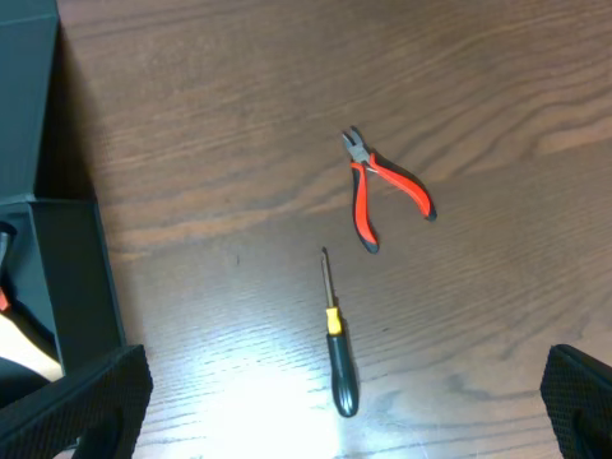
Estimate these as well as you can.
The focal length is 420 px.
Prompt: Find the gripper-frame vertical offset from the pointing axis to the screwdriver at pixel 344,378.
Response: down 0.204 m

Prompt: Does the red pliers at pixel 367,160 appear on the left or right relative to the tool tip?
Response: right

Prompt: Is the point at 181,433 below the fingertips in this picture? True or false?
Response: true

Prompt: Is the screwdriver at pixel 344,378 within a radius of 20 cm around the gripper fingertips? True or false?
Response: false

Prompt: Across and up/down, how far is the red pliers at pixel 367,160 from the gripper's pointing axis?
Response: right 0.020 m; down 0.026 m

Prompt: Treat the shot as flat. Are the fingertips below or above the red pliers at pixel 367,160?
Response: below

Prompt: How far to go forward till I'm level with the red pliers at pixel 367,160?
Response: roughly 0.285 m

